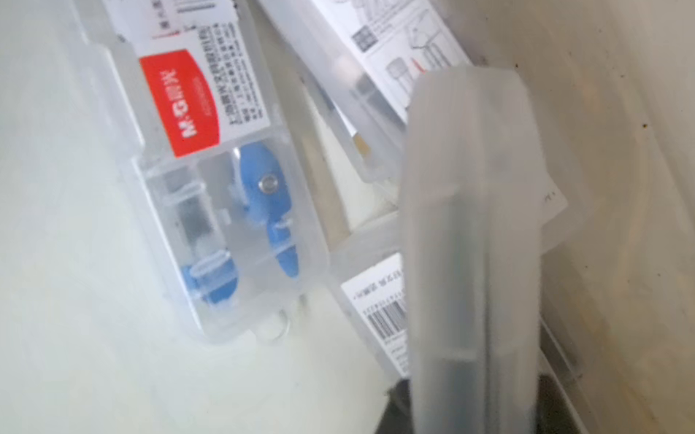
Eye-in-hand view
* **sensor-to-spot at (322,55) distance:** 13.1 cm
* **distance from camera to the spot at (52,130):** 14.3 cm
* **shallower of the spot at (20,105) and the spot at (412,168):** the spot at (412,168)
* **farthest of the spot at (94,333) and the spot at (410,238):** the spot at (94,333)
